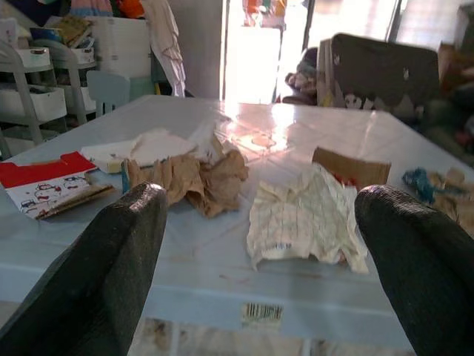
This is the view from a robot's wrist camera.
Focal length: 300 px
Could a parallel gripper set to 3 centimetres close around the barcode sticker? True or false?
true
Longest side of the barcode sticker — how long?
~2.9 centimetres
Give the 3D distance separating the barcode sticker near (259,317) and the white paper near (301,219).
~10.1 centimetres
